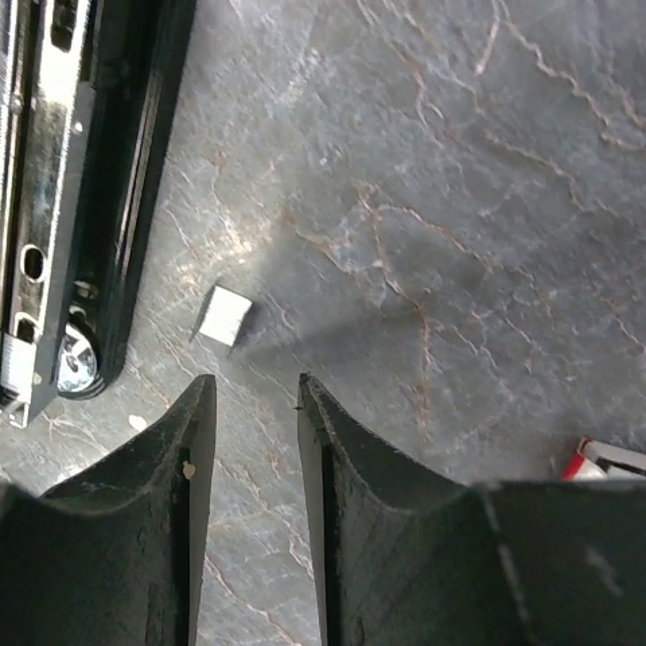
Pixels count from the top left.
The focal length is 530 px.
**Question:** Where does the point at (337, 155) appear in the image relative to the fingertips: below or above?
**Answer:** The point at (337, 155) appears above the fingertips in the image.

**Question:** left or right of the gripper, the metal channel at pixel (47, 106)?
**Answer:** Left!

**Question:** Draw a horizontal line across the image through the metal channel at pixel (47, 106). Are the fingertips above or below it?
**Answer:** The fingertips appear below the metal channel at pixel (47, 106) in the image.

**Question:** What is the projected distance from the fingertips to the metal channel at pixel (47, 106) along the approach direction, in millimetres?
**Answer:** Still 25 millimeters.

